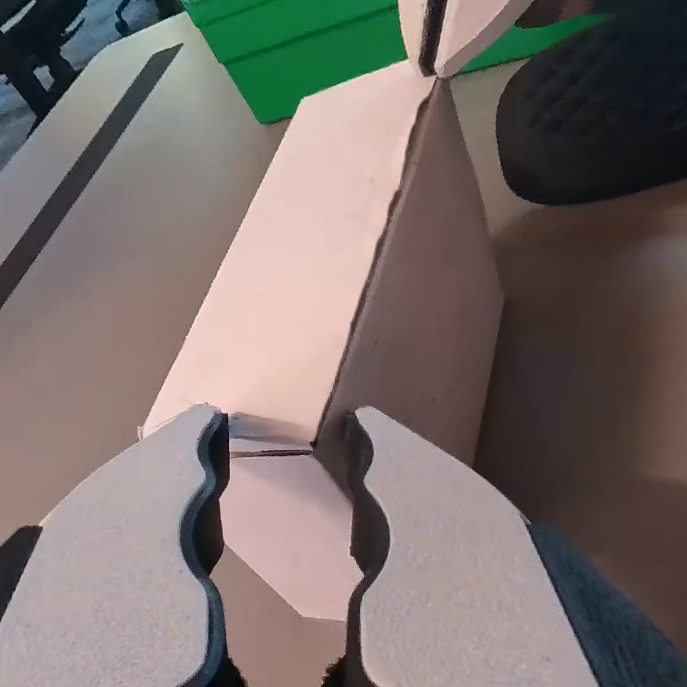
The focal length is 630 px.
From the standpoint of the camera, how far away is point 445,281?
212mm

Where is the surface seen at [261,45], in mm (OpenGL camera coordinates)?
(-59, 188, -463)

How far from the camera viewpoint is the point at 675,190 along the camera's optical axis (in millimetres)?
300

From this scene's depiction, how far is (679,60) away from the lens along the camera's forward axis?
0.327 m

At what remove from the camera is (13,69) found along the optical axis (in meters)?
2.442

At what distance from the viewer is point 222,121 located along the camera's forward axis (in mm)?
558

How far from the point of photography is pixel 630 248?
0.286 m

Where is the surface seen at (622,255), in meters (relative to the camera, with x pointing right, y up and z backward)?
(0.113, 0.031, -0.284)

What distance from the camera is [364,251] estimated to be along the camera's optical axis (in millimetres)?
170

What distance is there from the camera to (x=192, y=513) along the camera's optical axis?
3.58 inches

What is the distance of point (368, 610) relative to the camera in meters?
0.075
